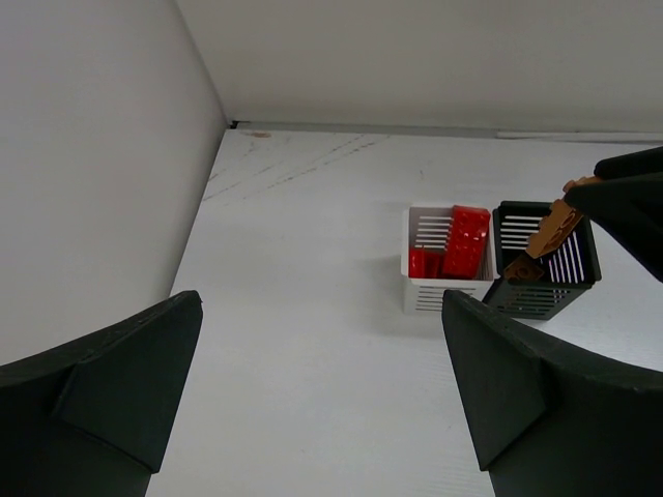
<question>In the direction the fingers point, how far is the white bin at x=427, y=223 ahead of the jaws, in centimetres?</question>
<answer>20.3 centimetres</answer>
<question>How much more forward travel do the fingers need to be level with the black slatted bin at x=572, y=271, in centimetres?</question>
<answer>14.5 centimetres</answer>
<question>Is the black slatted bin at x=572, y=271 on the gripper's right or left side?</question>
<answer>right</answer>
<question>Looking at the image, how far left or right of the fingertips is the white bin at x=427, y=223, in centimetres?</question>
<answer>right 10.1 centimetres</answer>
